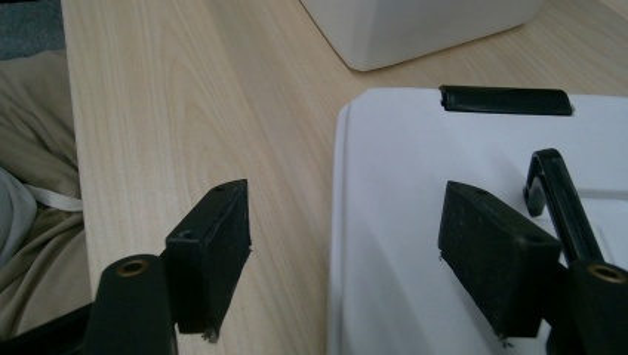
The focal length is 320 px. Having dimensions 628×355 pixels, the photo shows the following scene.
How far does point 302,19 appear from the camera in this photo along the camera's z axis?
0.247m

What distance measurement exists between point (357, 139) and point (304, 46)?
0.354 feet

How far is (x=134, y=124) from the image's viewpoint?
199 millimetres

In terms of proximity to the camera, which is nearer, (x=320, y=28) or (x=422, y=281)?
(x=422, y=281)

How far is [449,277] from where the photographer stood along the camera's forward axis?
11.1cm

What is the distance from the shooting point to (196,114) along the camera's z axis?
203 mm

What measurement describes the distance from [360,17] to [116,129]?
6.34 inches

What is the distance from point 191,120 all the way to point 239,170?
0.049 meters

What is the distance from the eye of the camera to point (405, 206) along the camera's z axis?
14.6cm

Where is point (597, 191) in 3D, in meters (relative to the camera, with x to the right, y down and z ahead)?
(0.132, 0.007, 0.149)

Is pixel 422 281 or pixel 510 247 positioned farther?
pixel 422 281

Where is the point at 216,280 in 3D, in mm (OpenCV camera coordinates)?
(-22, 23, 73)

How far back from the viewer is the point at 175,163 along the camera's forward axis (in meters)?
0.187

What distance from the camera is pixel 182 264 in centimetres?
6.6

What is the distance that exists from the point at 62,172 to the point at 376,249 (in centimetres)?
29.3

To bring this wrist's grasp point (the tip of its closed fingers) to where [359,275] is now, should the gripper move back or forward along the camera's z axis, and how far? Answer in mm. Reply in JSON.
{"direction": "forward", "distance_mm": 20}

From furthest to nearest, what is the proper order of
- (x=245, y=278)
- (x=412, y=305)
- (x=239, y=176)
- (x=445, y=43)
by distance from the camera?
(x=445, y=43), (x=239, y=176), (x=245, y=278), (x=412, y=305)

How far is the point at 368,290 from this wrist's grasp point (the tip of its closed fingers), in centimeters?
4.4

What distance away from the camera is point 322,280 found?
0.514ft

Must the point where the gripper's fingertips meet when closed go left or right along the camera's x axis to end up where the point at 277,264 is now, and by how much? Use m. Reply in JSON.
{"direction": "left", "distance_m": 0.027}

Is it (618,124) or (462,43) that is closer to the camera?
(618,124)

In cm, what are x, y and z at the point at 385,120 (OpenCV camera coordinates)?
(3.8, -3.0, 16.8)

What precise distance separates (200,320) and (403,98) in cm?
14.8

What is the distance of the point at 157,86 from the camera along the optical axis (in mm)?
215

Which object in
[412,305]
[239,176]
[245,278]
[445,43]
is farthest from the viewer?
[445,43]

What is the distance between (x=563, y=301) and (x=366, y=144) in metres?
0.111

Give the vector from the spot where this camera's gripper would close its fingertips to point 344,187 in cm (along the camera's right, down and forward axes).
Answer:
(0.6, -0.2, 4.3)
